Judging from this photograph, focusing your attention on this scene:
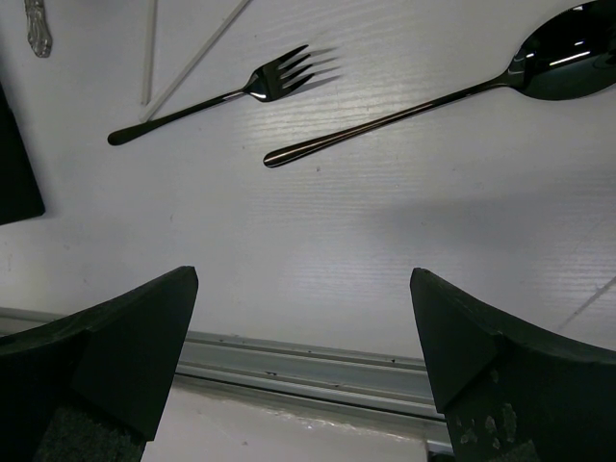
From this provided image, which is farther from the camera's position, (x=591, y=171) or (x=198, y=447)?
(x=198, y=447)

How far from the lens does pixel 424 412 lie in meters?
0.284

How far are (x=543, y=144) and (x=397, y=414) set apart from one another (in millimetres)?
219

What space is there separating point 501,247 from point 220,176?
0.199m

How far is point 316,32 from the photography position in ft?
0.747

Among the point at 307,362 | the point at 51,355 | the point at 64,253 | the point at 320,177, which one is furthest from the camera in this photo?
the point at 64,253

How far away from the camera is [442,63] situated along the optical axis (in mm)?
204

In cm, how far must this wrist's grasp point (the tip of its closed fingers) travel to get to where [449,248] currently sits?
11.9

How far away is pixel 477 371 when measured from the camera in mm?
88

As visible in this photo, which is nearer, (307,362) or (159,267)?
(307,362)

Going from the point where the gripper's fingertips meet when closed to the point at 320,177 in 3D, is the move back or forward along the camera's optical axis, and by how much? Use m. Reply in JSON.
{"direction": "forward", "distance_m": 0.104}

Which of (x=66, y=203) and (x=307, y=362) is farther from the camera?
(x=66, y=203)

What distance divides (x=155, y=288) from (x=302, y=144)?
6.30 inches

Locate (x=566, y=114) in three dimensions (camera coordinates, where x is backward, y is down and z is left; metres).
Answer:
(-0.187, -0.057, -0.125)

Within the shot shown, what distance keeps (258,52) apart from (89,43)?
0.162m

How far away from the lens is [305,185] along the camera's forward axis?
0.259 metres

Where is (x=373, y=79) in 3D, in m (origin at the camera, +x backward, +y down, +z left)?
(-0.221, -0.087, -0.034)

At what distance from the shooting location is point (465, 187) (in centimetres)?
21.7

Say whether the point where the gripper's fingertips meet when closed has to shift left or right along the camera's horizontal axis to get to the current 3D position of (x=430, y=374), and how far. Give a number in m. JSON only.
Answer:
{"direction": "right", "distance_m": 0.044}

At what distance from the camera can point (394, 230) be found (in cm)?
24.2

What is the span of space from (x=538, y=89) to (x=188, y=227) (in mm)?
262

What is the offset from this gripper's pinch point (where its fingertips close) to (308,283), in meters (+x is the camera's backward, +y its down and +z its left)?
(-0.132, 0.022, 0.000)

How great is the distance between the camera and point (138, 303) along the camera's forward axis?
103 mm

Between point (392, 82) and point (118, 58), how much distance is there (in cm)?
22.2

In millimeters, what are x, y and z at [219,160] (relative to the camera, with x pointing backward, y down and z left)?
(-283, -51, 72)

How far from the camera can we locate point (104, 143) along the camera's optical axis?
13.01 inches

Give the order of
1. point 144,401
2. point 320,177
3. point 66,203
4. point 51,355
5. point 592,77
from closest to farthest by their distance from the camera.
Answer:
point 51,355, point 144,401, point 592,77, point 320,177, point 66,203
